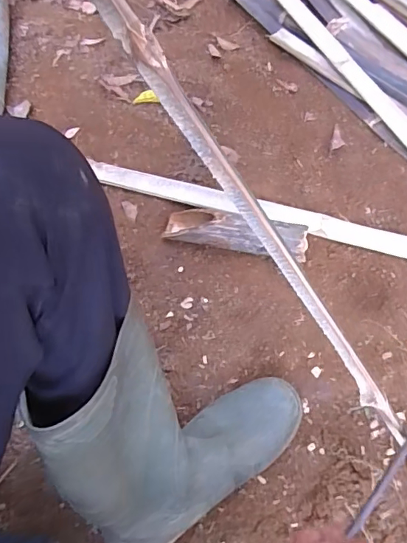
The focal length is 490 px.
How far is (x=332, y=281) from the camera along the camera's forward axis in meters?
0.699

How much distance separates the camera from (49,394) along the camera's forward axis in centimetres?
37.7

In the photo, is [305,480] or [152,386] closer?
[152,386]

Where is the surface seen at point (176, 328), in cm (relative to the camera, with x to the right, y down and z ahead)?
(-3.6, 7.9, 72.1)

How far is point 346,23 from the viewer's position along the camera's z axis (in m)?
0.864

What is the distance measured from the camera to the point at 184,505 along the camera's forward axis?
50.5 cm

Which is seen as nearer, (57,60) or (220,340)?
(220,340)

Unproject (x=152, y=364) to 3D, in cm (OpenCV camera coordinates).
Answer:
(-4.4, 8.1, 45.5)

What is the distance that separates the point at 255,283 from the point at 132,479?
1.117 feet

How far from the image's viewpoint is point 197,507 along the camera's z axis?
1.732 feet

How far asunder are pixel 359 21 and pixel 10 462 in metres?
0.908

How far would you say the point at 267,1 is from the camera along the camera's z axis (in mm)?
957

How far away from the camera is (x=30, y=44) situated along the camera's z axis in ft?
3.383

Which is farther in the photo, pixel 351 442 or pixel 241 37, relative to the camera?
pixel 241 37

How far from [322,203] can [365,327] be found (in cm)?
21.0

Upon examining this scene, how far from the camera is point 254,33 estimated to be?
37.86 inches

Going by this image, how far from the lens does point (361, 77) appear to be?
82.0 cm

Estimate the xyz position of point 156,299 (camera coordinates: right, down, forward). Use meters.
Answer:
(-0.067, 0.038, 0.745)

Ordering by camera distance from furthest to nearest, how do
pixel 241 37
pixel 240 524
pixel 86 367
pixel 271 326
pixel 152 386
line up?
1. pixel 241 37
2. pixel 271 326
3. pixel 240 524
4. pixel 152 386
5. pixel 86 367

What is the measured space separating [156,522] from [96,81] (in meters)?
0.758

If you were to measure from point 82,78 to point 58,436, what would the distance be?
2.540 ft

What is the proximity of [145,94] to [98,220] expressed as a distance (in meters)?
0.614

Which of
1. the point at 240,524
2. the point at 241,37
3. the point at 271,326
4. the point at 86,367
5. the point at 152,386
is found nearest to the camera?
the point at 86,367
